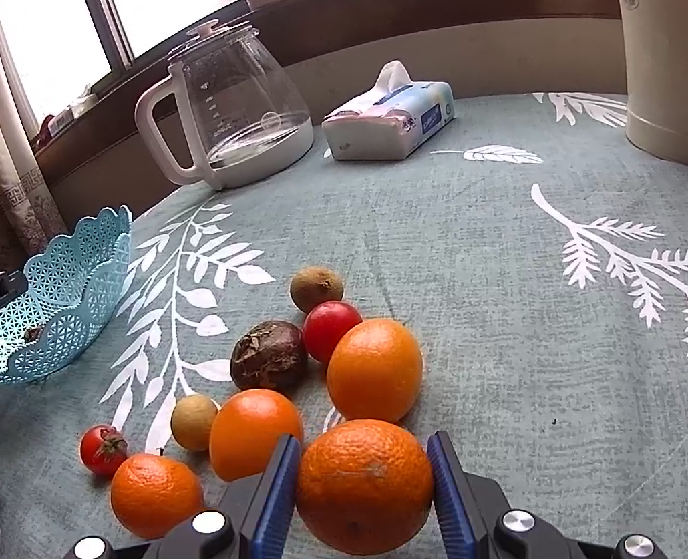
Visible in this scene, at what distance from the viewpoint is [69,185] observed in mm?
903

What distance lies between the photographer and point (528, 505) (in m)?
0.112

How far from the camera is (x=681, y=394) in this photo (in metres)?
0.118

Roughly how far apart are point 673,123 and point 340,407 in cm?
34.7

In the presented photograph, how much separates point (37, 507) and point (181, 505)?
0.449 feet

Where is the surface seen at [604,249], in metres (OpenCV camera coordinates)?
(0.143, -0.021, 0.195)

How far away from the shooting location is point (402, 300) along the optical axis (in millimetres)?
217

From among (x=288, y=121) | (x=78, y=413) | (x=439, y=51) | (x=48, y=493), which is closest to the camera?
(x=48, y=493)

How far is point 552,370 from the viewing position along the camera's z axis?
0.500 feet

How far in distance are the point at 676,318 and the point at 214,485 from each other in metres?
0.227

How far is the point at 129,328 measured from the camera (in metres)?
0.294

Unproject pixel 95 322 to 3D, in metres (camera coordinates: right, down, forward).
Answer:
(-0.193, 0.027, 0.276)

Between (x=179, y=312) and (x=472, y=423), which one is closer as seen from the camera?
(x=472, y=423)

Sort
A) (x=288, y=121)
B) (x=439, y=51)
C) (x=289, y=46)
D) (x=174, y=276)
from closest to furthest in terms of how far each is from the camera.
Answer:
1. (x=174, y=276)
2. (x=288, y=121)
3. (x=439, y=51)
4. (x=289, y=46)

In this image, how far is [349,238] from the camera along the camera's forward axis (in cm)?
28.3

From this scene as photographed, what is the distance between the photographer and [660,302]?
0.513 feet

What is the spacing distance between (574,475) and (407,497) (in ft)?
0.234

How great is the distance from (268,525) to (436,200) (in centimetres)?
25.3

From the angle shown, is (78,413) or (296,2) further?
(296,2)

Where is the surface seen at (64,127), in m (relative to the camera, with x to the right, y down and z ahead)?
(-0.691, -0.406, 0.803)

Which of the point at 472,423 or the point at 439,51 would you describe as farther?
the point at 439,51

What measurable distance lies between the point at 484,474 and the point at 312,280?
134 mm

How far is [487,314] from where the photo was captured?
0.188 metres
